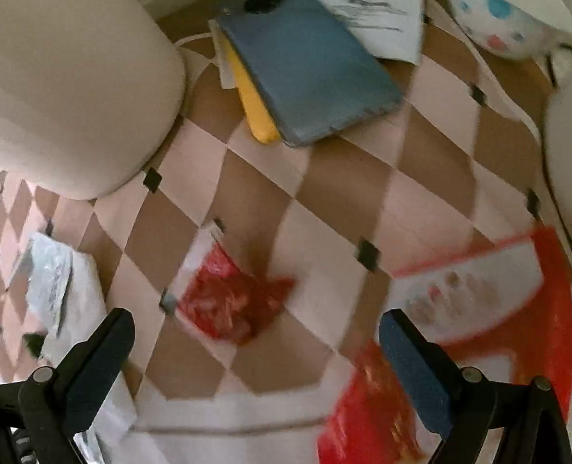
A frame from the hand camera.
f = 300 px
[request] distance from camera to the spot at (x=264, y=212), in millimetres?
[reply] 170 millimetres
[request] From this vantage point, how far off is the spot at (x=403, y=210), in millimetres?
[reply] 155 millimetres
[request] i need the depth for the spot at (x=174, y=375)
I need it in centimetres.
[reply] 15.9 centimetres
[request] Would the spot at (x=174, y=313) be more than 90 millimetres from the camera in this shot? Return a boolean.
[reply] true
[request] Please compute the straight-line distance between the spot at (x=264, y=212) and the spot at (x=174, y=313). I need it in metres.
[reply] 0.084 metres
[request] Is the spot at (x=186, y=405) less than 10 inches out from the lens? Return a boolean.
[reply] true
